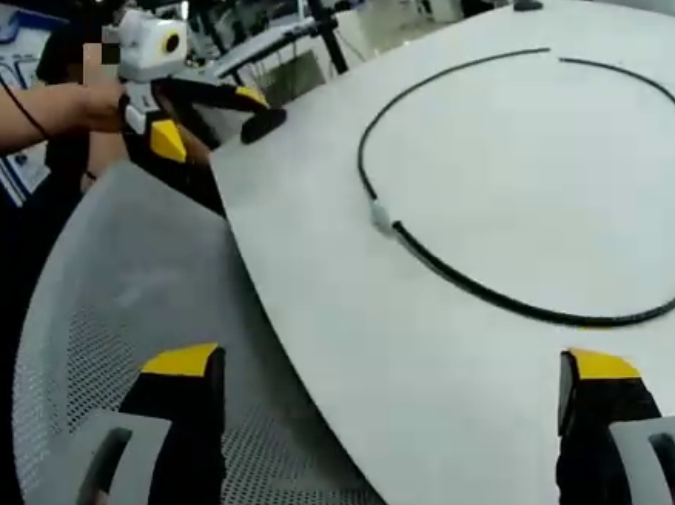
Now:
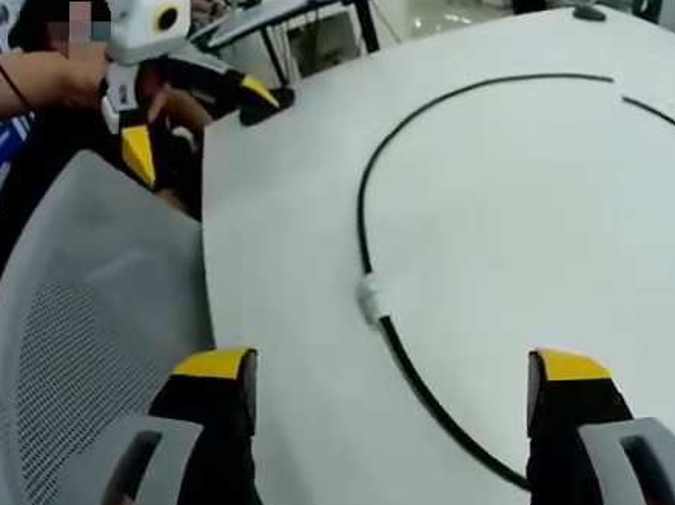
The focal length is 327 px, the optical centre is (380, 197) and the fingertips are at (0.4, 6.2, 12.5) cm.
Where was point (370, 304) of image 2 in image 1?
[382, 217]
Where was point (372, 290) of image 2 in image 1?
[381, 206]
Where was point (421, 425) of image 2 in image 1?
[444, 291]
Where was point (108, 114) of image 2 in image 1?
[134, 117]
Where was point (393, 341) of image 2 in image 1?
[408, 237]
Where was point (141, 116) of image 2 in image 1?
[165, 114]
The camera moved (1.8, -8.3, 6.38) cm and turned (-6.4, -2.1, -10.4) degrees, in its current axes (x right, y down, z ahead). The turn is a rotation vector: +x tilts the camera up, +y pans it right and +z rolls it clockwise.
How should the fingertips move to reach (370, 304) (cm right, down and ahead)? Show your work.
In image 1: (382, 217)
Lens distortion: small
Corrected for the turn = (382, 217) rotated by (6.4, 2.1, 10.4) degrees = (394, 182)
Parallax in y = 182 - 304 = -122 px
Pixels from centre = 182 - 197 = -15 px
Depth = (focal length × move down - pixels from centre × move ahead) / parallax = (327 × (-8.3) - (-15) × 6.38) / (-122) = (-2714.1 - (-95.7)) / (-122) = -2618.4 / (-122) = 21.5 cm
Right of the camera ≈ -0.7 cm
Down from the camera ≈ 7.4 cm
From the fingertips = (right, down, depth) - fingertips = (-0.7, 7.4, 21.5) - (0.4, 6.2, 12.5) = (-1.1, 1.2, 9.0) cm
Is that point where the fingertips would close? no
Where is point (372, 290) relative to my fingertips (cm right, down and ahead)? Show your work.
In image 1: (381, 206)
Lens distortion: small
Corrected for the turn = (381, 206) rotated by (6.4, 2.1, 10.4) degrees = (395, 171)
Parallax in y = 171 - 290 = -119 px
Pixels from centre = 171 - 197 = -26 px
Depth = (focal length × move down - pixels from centre × move ahead) / parallax = (327 × (-8.3) - (-26) × 6.38) / (-119) = (-2714.1 - (-165.88)) / (-119) = -2548.22 / (-119) = 21.4 cm
Right of the camera ≈ -0.5 cm
Down from the camera ≈ 6.3 cm
From the fingertips = (right, down, depth) - fingertips = (-0.5, 6.3, 21.4) - (0.4, 6.2, 12.5) = (-0.9, 0.1, 8.9) cm
Is that point where the fingertips would close? no
